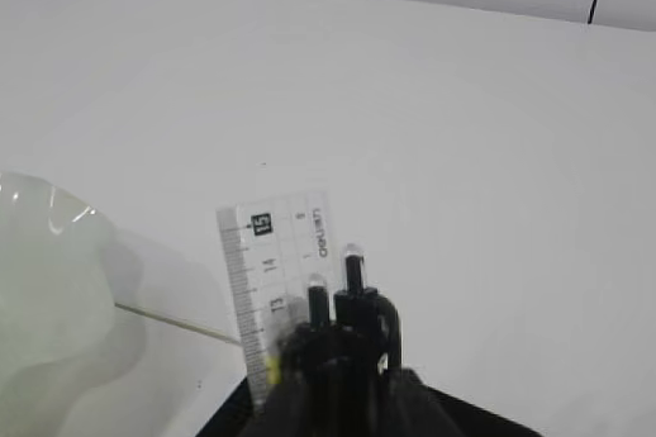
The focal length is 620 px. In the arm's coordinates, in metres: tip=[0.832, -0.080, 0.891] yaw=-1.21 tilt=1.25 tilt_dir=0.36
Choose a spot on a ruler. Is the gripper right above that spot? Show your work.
Ruler: at (277, 238)
Spot straight below the gripper: below the image
Gap right in the image: about -0.015 m
Gap up in the image: about 0.040 m
Image right, in the arm's axes = (cos(yaw), sin(yaw)) = (cos(-1.21), sin(-1.21)) = (0.353, -0.936)
Image up, in the arm's axes = (-sin(yaw), cos(yaw)) = (0.936, 0.353)
Move = gap right * image right + gap up * image up = -0.015 * (0.353, -0.936) + 0.040 * (0.936, 0.353) = (0.032, 0.028) m
Goal = tip + move = (0.832, -0.080) + (0.032, 0.028) = (0.864, -0.052) m
Distance to move = sqrt(0.032^2 + 0.028^2) = 0.043 m
Lined up (within 0.02 m)? 0.043 >= 0.02, so no
